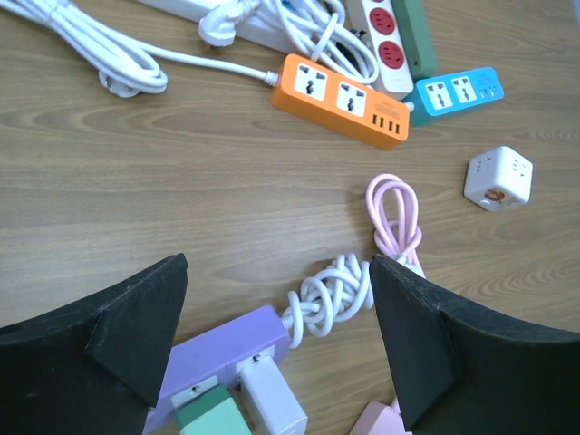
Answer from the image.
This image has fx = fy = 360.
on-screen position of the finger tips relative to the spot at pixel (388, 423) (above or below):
above
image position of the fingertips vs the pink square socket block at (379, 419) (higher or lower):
higher
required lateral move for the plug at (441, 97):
right
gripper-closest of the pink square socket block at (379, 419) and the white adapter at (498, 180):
pink square socket block
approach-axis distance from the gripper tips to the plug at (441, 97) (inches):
12.5
